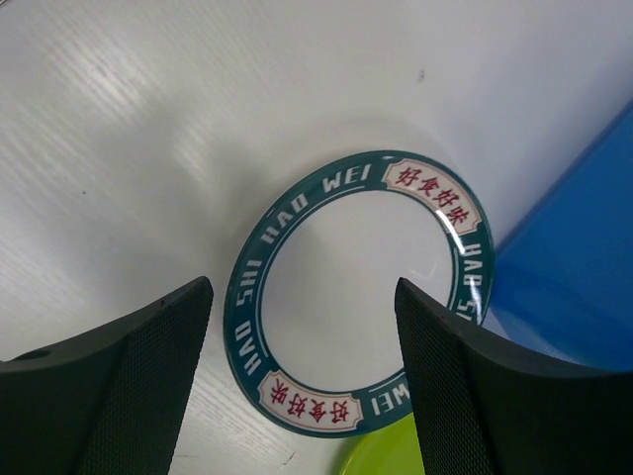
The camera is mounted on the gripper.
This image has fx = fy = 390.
<question>how far left-right is the lime-green plate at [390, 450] relative to the hand
(Unit: centimetres) Round it. Positive means right.</question>
<answer>+7</answer>
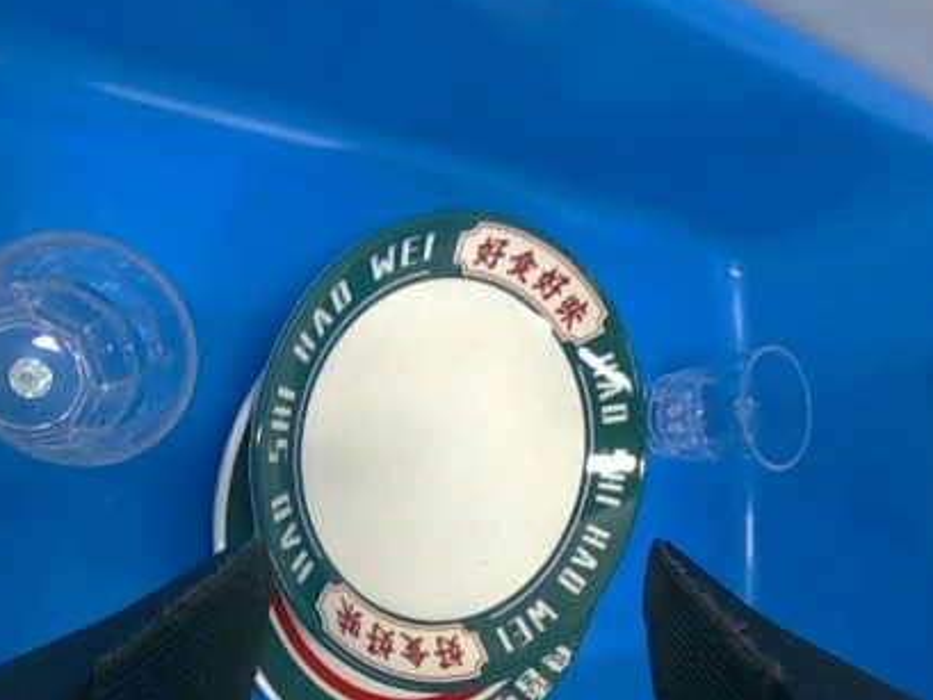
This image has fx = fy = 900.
<question>how far left-right is the blue plastic bin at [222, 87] relative to the hand
(Unit: centimetres) Round it. Use signs: + is right.</question>
<answer>-9</answer>
